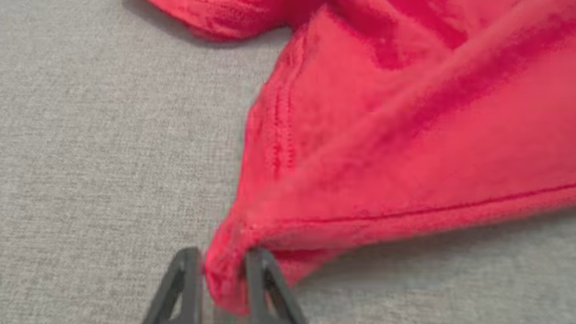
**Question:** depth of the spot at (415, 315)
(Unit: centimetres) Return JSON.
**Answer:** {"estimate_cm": 12.6}

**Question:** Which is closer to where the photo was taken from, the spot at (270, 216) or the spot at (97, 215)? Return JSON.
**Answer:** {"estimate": "spot at (270, 216)"}

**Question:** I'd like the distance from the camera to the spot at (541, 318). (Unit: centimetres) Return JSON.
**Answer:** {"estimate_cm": 12.9}

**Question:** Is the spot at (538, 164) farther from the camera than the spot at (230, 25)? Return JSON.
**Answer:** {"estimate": false}

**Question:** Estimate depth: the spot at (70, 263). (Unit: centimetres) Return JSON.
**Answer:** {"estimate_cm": 13.1}

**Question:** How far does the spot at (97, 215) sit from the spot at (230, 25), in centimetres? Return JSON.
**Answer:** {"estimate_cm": 12.6}

